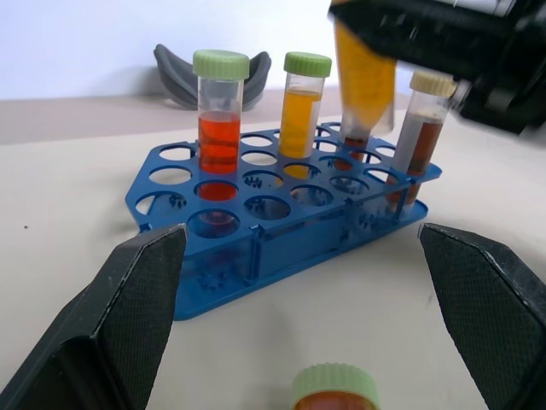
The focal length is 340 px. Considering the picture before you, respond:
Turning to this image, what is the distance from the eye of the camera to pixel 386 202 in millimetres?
262

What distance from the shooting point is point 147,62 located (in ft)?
1.71

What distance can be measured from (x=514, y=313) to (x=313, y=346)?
0.397 ft

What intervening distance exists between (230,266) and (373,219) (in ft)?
0.41

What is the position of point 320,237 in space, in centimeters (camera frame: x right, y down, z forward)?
(3.0, 2.0, 21.8)

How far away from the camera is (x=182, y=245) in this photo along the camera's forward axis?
9.6 centimetres

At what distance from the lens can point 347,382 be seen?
0.13 metres

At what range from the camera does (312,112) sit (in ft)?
0.83

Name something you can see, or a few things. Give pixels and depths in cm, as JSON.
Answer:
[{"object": "red tube", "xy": [334, 396], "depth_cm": 12.3}]

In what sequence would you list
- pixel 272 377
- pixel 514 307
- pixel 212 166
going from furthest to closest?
1. pixel 212 166
2. pixel 272 377
3. pixel 514 307

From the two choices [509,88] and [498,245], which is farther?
[509,88]

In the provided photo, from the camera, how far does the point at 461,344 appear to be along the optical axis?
0.08 metres

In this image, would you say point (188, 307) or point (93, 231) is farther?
point (93, 231)

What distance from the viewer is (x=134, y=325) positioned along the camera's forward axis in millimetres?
66

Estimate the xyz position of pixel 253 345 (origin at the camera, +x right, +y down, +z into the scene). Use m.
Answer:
(-0.010, 0.069, 0.167)

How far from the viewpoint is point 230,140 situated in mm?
223

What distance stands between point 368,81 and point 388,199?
10.3cm

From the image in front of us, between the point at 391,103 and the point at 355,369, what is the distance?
150 millimetres
